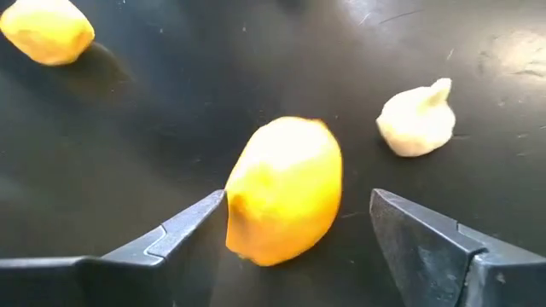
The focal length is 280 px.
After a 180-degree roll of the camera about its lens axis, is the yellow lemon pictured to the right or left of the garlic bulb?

right

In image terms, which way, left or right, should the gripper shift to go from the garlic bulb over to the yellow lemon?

left

